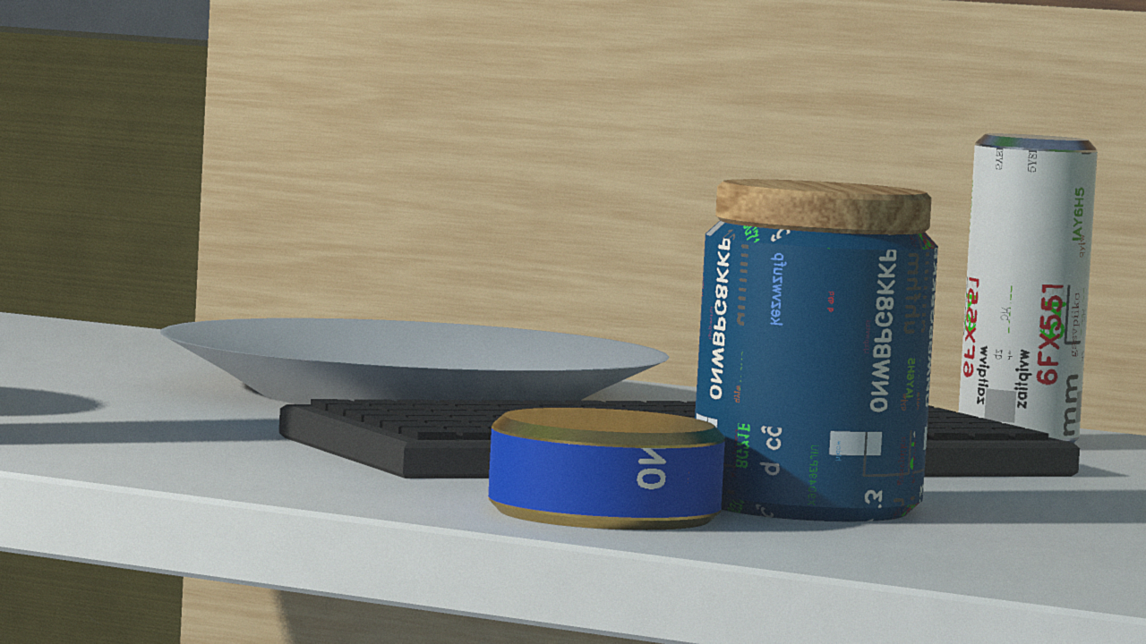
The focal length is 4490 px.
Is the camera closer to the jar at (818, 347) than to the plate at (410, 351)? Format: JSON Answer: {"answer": true}
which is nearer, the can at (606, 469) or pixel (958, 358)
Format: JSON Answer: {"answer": "can at (606, 469)"}
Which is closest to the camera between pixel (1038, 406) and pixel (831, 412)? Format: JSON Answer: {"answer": "pixel (831, 412)"}
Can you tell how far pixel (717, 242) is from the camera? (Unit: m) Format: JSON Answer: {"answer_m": 1.67}
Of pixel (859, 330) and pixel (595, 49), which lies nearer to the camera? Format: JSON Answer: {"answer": "pixel (859, 330)"}
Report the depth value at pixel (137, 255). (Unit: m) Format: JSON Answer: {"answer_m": 4.15}
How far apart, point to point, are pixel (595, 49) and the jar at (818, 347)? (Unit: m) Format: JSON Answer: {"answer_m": 0.76}
